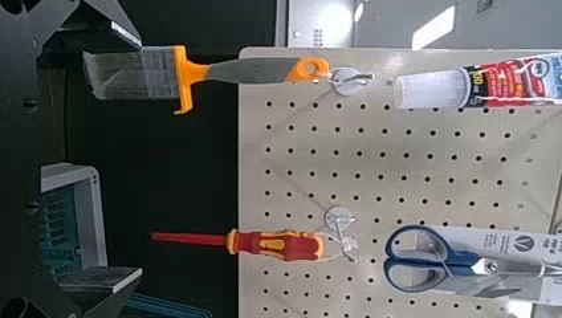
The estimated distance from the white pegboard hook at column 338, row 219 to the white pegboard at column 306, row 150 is 9.9 centimeters.
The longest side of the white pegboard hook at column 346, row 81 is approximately 4.9 centimeters.
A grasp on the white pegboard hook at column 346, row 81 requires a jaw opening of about 3.1 centimeters.
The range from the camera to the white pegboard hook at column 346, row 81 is 34.8 centimeters.
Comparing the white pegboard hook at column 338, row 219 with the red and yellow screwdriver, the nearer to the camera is the red and yellow screwdriver.
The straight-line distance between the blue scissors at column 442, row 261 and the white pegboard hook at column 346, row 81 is 22.2 centimeters.
